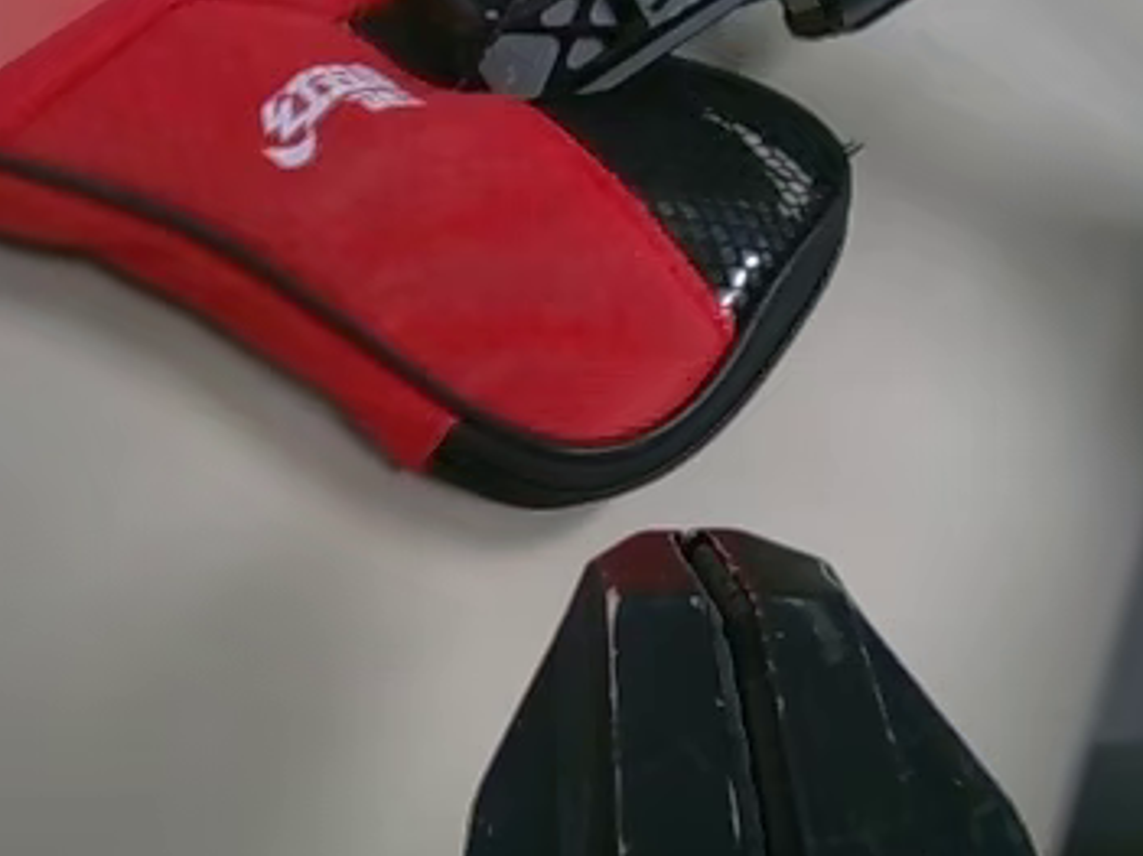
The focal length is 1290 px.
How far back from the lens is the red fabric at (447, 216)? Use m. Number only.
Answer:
0.223
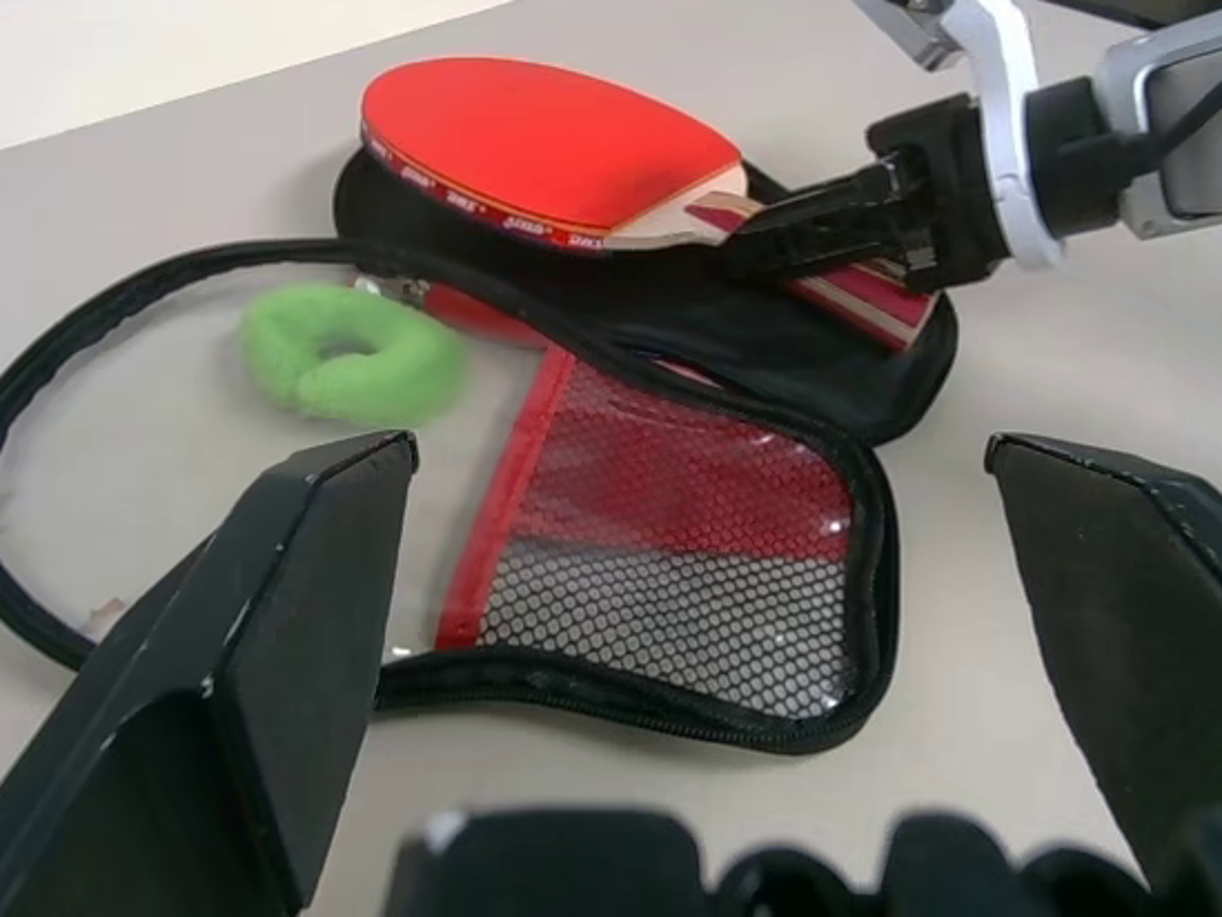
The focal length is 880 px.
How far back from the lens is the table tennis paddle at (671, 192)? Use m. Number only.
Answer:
0.359
